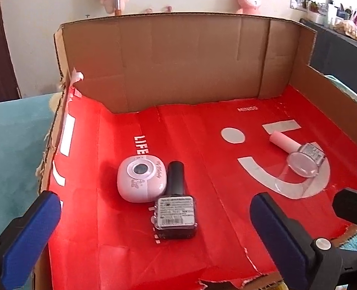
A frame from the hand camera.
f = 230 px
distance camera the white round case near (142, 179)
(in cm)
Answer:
20.2 cm.
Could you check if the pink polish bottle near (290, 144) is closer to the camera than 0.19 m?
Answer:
No.
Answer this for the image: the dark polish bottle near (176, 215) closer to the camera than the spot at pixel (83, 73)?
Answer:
Yes.
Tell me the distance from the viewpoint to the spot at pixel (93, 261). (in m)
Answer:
0.147 m.
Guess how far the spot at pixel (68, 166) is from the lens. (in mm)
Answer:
196 mm.
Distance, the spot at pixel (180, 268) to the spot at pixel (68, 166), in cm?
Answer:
13.4 cm.
